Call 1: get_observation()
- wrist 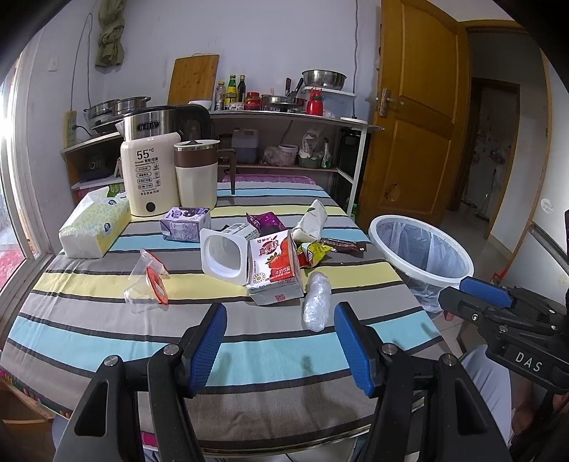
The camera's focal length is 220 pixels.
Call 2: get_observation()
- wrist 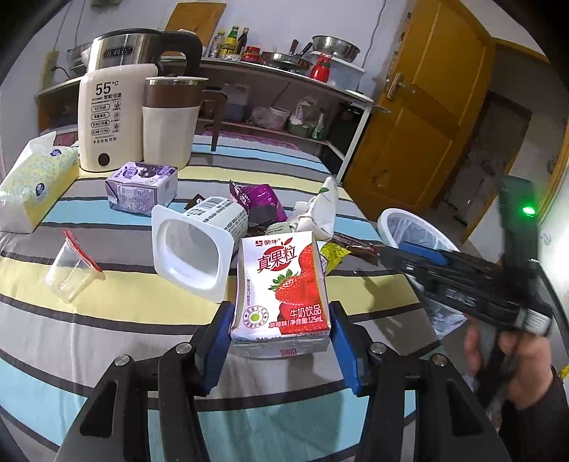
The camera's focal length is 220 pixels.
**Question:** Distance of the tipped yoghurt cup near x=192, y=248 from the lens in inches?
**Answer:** 5.6

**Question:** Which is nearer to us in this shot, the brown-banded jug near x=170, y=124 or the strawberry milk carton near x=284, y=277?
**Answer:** strawberry milk carton

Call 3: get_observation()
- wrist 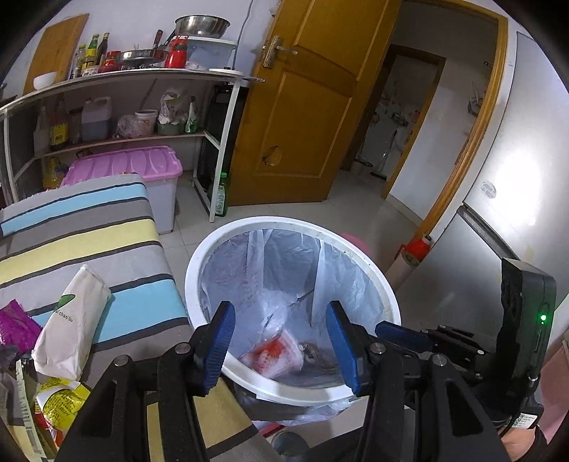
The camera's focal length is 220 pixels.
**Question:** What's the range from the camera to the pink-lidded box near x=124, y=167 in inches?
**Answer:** 26.5

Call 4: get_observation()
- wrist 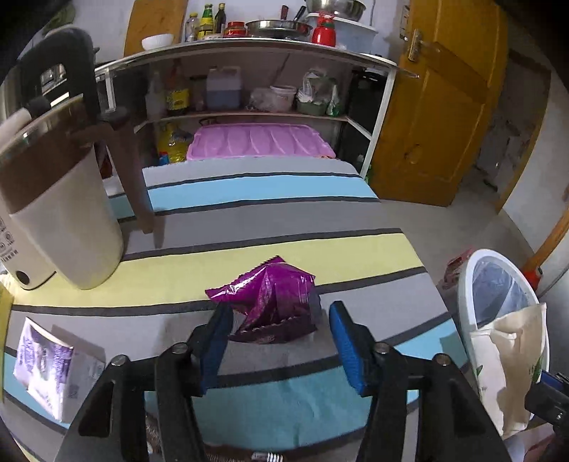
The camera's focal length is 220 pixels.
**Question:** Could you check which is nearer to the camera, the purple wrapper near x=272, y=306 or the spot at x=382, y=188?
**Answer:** purple wrapper near x=272, y=306

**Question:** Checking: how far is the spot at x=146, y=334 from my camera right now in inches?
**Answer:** 4.6

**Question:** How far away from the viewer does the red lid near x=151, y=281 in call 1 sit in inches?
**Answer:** 7.6

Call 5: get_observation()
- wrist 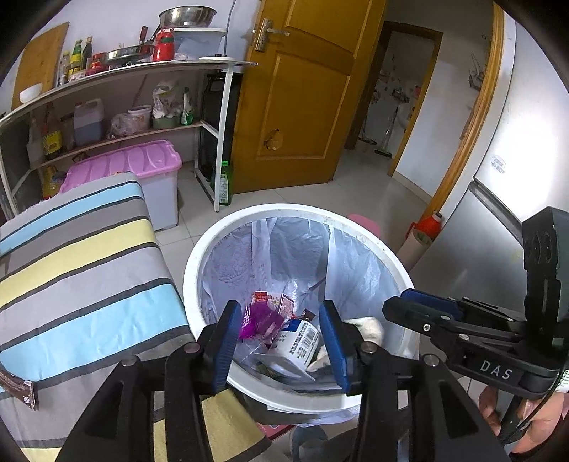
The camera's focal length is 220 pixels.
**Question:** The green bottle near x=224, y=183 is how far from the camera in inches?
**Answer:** 40.2

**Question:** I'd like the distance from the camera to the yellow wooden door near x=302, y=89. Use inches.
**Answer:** 36.9

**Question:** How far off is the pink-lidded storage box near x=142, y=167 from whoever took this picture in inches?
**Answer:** 26.3

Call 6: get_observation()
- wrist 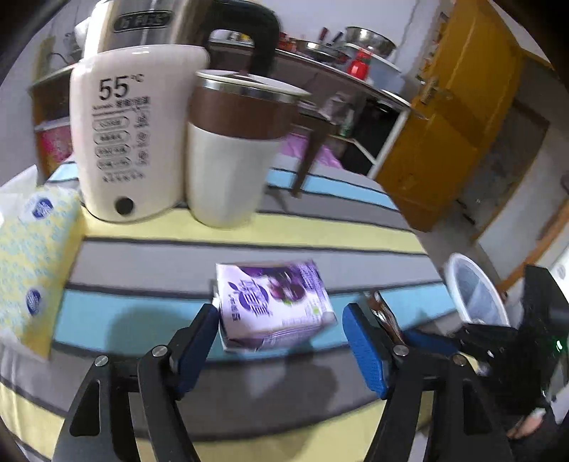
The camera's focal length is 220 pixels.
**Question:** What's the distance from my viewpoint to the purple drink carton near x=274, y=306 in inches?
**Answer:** 4.9

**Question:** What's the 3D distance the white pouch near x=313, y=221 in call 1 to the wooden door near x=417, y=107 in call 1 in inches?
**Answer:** 51.9

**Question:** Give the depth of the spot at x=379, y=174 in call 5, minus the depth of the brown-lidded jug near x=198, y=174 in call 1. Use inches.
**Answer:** 70.8

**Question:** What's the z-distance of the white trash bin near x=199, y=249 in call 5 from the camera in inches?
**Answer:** 7.9

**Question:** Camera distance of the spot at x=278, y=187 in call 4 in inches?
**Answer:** 9.2

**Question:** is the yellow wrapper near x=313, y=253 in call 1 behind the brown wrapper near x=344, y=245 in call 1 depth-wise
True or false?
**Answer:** False

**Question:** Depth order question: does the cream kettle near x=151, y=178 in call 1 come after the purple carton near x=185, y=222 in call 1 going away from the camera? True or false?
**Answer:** True

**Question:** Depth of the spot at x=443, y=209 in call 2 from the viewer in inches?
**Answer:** 98.7

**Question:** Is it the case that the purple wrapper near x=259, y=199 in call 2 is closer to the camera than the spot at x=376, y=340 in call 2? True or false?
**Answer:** False

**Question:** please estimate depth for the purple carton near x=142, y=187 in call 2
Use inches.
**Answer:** 6.8

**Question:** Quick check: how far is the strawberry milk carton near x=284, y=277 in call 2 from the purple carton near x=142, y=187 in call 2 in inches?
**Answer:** 6.4

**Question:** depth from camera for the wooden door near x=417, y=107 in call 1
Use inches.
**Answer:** 37.6

